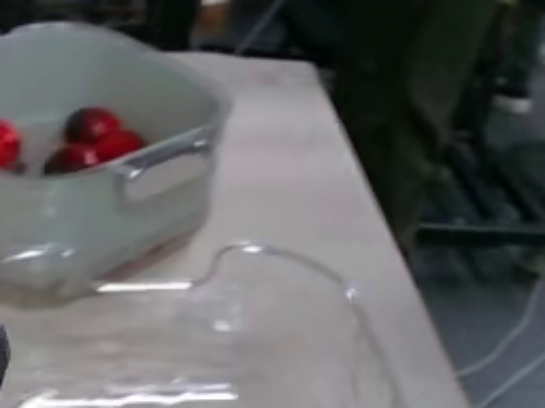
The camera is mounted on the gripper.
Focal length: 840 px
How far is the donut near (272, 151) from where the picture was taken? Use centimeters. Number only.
not in the image
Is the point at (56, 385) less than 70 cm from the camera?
yes
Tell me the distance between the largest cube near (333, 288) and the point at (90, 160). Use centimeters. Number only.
not in the image
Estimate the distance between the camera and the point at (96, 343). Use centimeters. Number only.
37.5
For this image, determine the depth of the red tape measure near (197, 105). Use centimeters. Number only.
not in the image
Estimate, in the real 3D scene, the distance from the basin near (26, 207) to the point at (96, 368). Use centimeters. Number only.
7.9
